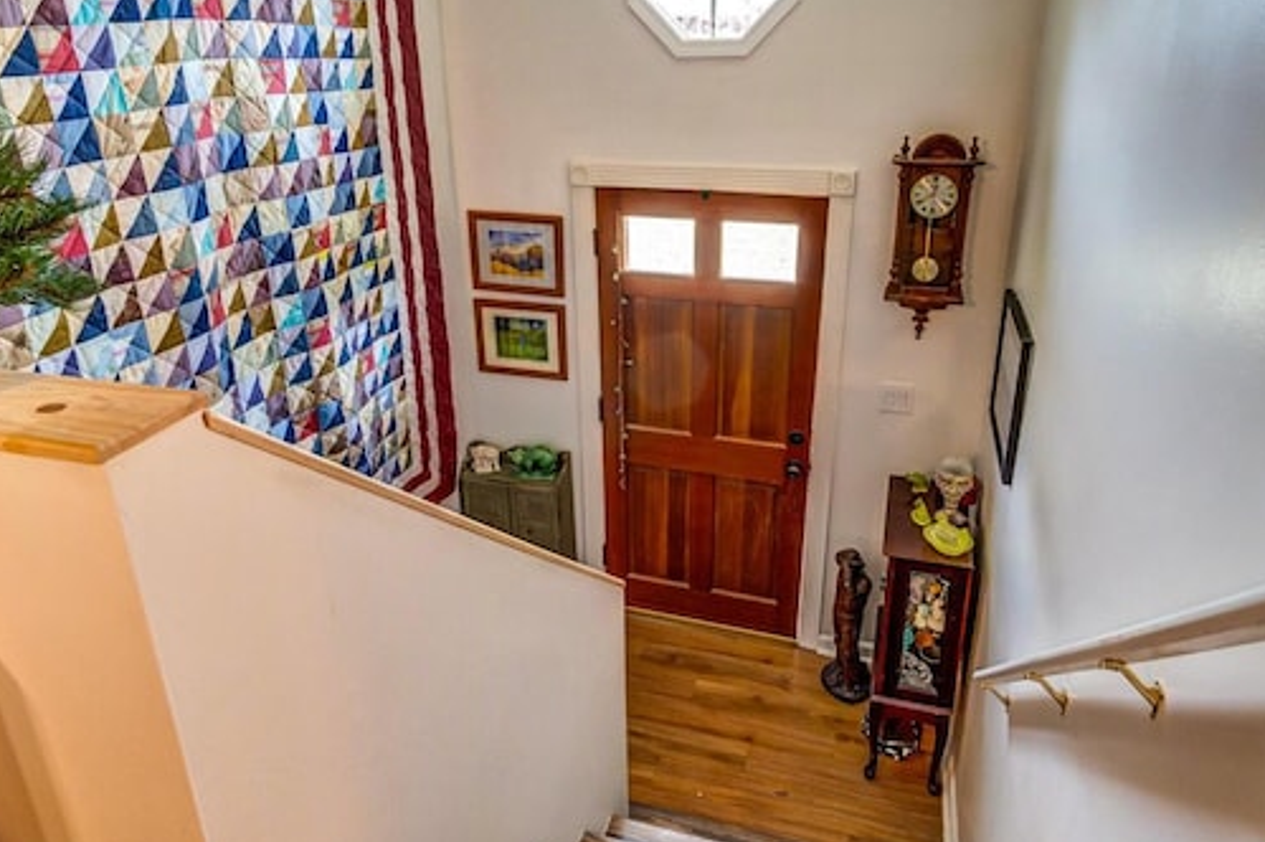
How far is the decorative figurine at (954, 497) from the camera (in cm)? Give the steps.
Endpoints: (947, 458), (947, 557)
Physical span ≈ 37.7 cm
Span in pixels = 557 − 458 = 99 px
Focal length ≈ 890 px
Depth = focal length × physical span ÷ span in pixels = 890 × 37.7 ÷ 99 = 338.9 cm
